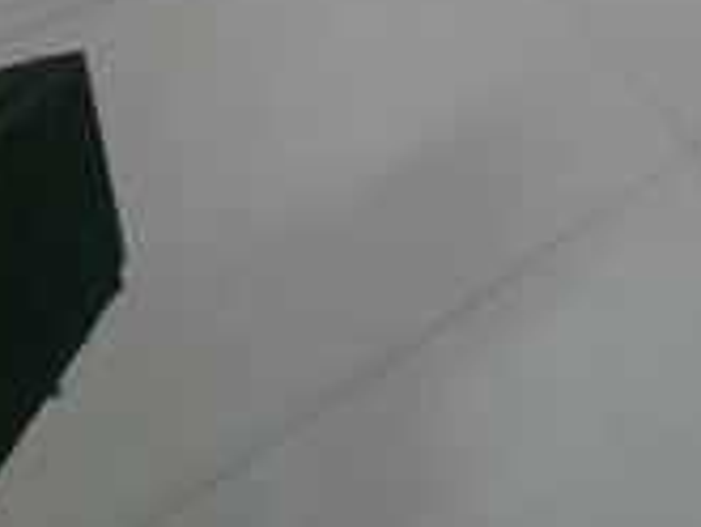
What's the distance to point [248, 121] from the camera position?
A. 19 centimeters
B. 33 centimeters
A
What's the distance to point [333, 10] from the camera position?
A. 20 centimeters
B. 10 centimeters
A
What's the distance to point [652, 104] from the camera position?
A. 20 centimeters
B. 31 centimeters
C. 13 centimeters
A
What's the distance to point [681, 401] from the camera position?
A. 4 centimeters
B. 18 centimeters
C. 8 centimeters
B
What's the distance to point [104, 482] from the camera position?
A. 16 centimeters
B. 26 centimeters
A
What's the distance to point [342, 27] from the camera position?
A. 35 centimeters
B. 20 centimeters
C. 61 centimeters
B
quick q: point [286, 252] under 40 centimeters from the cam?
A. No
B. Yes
B
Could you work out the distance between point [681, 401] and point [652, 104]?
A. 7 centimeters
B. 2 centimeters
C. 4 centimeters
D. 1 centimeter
A
